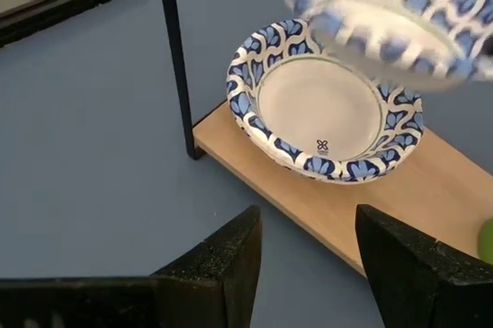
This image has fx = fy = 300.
State whether the post @ (178, 74) appears left or right of the gripper. Answer in JSON.

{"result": "left"}

Is the gripper going to be short of the post @ (178, 74) even after moving 200 millimeters in the direction it points? Answer in JSON.

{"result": false}

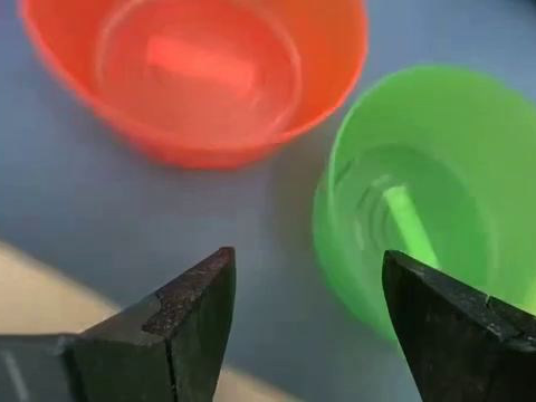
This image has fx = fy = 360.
State whether the red bowl @ (199, 73) appears left or right of the gripper. Answer in JSON.

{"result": "left"}

Is the gripper going to be short of the red bowl @ (199, 73) even after moving 48 millimeters in the direction it points? Answer in JSON.

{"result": true}

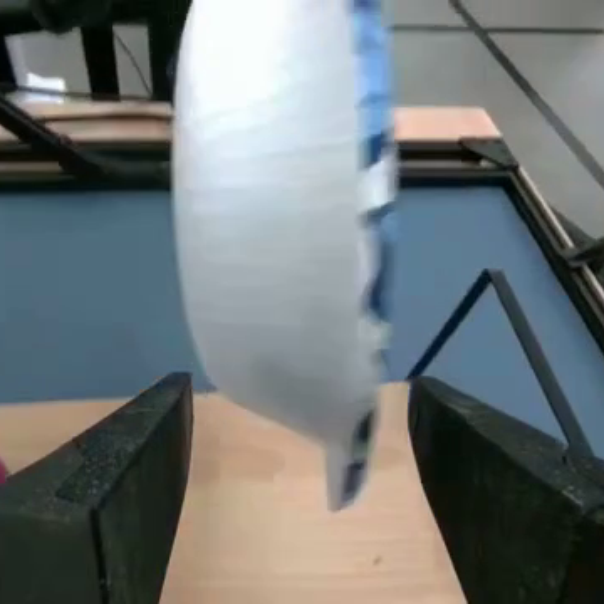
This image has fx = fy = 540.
Is the gripper going to be short of the dish @ (281, 218) even after moving 21 millimeters in the direction it points? Answer in JSON.

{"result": false}

